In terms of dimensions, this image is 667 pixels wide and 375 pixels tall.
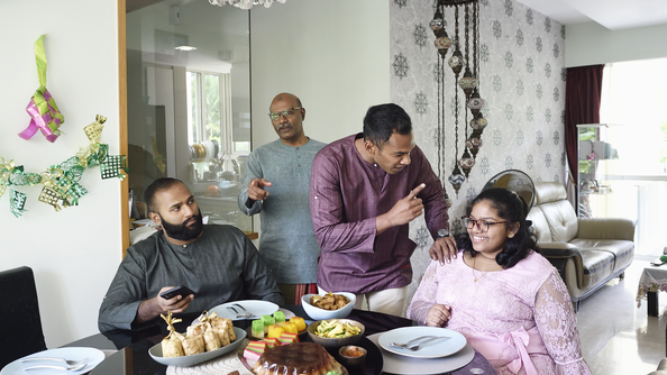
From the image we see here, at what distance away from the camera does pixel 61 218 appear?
2.13 metres

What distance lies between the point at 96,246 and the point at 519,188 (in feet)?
12.3

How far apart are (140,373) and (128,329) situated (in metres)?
0.45

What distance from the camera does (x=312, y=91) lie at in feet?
13.6

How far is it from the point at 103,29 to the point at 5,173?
2.39ft

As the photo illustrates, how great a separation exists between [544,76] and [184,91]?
16.4ft

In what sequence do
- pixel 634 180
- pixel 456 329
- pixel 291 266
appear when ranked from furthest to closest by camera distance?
1. pixel 634 180
2. pixel 291 266
3. pixel 456 329

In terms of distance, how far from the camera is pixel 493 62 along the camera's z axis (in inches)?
210

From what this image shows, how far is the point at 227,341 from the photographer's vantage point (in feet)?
4.48

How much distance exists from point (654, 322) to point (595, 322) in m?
0.48

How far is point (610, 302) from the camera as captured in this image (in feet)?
15.3

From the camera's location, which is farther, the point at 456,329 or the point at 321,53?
the point at 321,53

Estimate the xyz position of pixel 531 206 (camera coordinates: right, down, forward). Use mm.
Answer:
(1933, 180, 4935)

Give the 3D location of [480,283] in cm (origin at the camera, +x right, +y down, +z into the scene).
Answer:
(50, 33, 172)

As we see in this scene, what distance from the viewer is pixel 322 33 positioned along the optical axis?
4.06 metres

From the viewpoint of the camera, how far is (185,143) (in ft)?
10.5

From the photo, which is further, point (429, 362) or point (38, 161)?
point (38, 161)

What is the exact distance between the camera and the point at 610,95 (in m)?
7.00

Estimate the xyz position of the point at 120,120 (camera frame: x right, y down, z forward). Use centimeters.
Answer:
(-94, -29, 231)

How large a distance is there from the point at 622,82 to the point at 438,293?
6.58 meters

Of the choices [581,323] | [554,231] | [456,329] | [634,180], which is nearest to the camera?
[456,329]

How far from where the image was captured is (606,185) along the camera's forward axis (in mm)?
6792

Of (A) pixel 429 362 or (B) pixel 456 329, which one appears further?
(B) pixel 456 329
